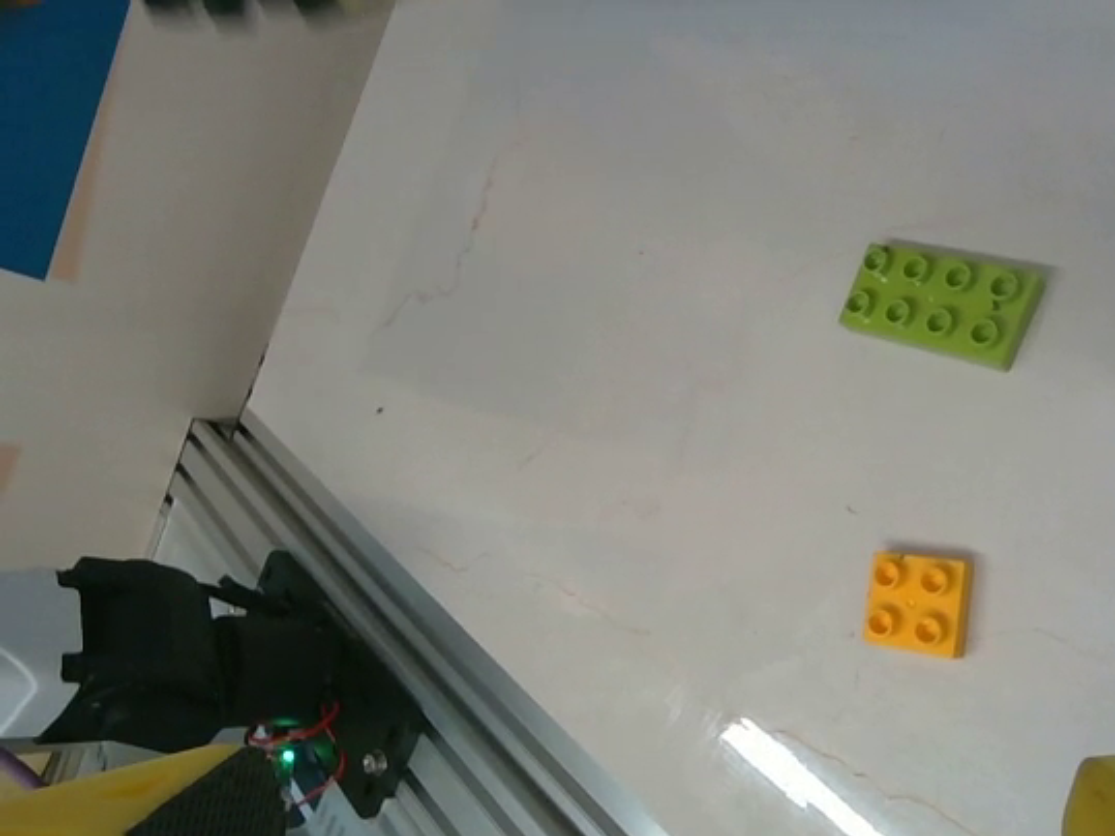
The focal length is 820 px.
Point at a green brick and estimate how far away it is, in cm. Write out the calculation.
Location: (940, 301)
Endpoints: (930, 348), (955, 254)
Size in pixels = sqrt((955 - 930)**2 + (348 - 254)**2) = 97 px
Physical size ~ 3.4 cm
Depth = focal length * physical size / size in pixels = 820 * 3.4 / 97 = 28.7 cm
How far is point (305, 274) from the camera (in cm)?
59.9
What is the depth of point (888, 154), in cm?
30.9
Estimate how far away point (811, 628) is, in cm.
30.0
